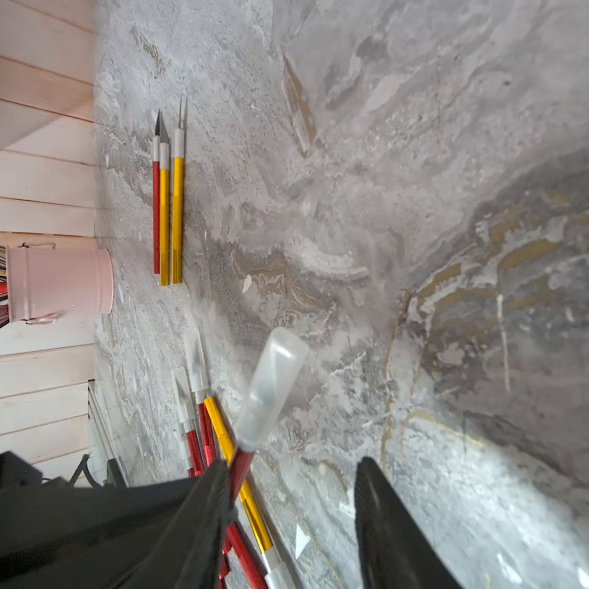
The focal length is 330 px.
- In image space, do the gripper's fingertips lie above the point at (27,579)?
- yes
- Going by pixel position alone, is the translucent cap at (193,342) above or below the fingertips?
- above
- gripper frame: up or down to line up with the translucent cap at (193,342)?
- down
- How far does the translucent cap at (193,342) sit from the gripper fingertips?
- about 17.7 centimetres
